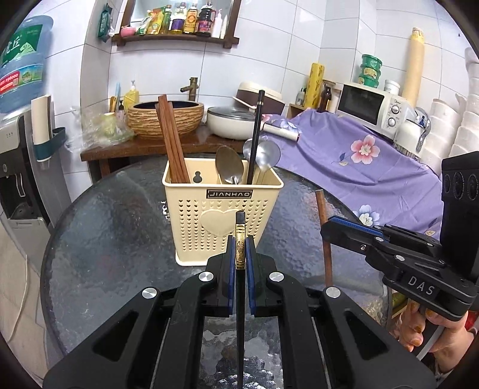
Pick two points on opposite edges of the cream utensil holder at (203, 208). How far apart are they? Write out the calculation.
True size ≈ 13.3 cm
Opposite edges: (170, 216), (277, 197)
Size in pixels = sqrt((277 - 170)^2 + (216 - 197)^2) = 109 px
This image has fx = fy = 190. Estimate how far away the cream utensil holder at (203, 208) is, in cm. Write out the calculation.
Distance = focal length * true size / size in pixels = 190 * 13.3 / 109 = 23.2 cm
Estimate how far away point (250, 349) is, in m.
0.174
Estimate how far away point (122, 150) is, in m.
0.630
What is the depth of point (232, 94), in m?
1.092
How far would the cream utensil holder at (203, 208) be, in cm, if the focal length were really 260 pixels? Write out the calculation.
Distance = focal length * true size / size in pixels = 260 * 13.3 / 109 = 31.7 cm
